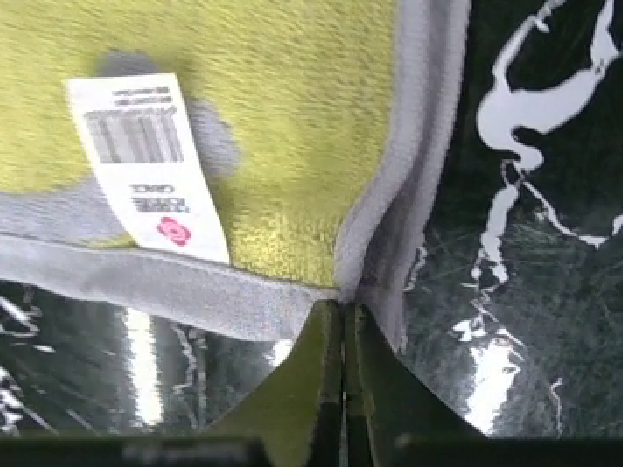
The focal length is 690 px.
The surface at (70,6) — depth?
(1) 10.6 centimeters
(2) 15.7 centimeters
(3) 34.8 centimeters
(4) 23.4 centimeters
2
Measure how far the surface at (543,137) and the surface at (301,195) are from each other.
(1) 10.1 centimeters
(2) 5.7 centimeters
2
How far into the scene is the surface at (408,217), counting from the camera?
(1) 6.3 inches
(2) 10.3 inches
1
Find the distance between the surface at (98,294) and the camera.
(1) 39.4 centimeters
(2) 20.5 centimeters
2
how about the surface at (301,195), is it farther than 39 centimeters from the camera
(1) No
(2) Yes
1
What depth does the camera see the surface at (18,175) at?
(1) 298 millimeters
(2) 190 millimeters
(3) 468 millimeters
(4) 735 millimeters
2
